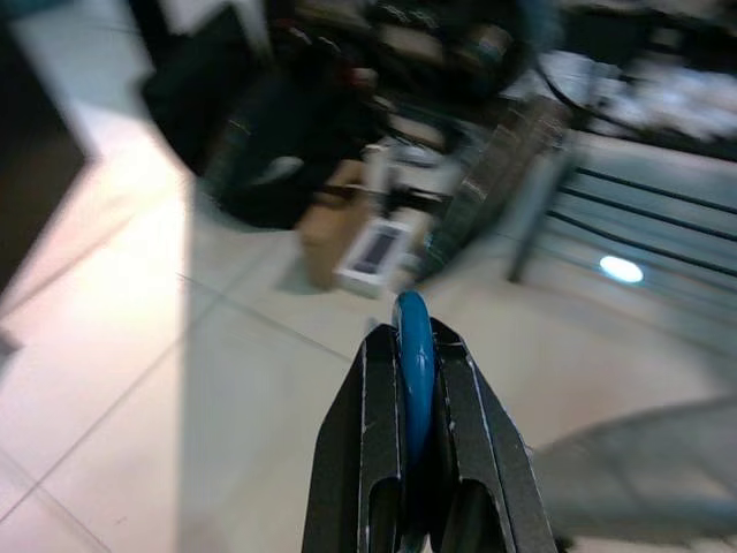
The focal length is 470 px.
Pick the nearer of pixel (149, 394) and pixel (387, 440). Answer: pixel (387, 440)
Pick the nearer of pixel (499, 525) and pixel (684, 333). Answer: pixel (499, 525)
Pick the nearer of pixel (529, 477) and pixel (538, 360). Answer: pixel (529, 477)
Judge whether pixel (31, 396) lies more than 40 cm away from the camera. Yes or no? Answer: yes
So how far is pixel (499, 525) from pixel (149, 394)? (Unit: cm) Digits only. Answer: 94.0
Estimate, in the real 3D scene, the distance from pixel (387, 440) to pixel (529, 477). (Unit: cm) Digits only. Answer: 2.1
